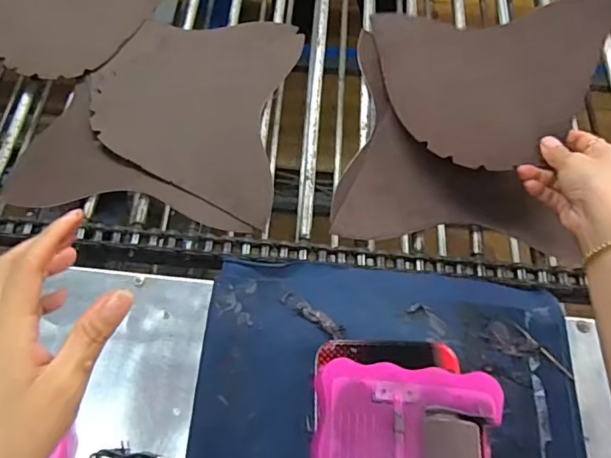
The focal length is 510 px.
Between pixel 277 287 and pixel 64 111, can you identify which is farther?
pixel 64 111

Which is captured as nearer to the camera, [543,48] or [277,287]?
[277,287]

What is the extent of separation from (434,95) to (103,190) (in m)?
0.38

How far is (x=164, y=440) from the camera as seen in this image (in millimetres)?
426

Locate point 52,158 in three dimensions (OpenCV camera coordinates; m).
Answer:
(-0.279, -0.078, 0.539)

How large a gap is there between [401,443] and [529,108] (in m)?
0.38

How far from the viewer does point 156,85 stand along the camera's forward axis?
57.9 cm

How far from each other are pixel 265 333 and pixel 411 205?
0.20m

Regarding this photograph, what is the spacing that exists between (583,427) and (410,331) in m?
0.15

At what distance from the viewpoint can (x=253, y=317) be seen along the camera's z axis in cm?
46.1

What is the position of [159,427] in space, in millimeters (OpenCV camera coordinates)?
(-122, 164, 430)

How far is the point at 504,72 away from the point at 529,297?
9.66 inches

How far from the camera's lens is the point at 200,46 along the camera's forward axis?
1.958 ft

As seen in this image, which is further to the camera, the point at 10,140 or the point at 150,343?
the point at 10,140

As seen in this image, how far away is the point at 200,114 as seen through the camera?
22.29 inches

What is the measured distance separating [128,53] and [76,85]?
0.243ft

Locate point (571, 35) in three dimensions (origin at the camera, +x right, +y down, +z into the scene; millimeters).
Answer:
(279, -205, 555)

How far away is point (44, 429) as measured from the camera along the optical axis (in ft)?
0.82

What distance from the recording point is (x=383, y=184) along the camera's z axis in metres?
0.54

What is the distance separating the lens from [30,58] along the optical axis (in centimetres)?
58.7

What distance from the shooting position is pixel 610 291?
42.2 centimetres
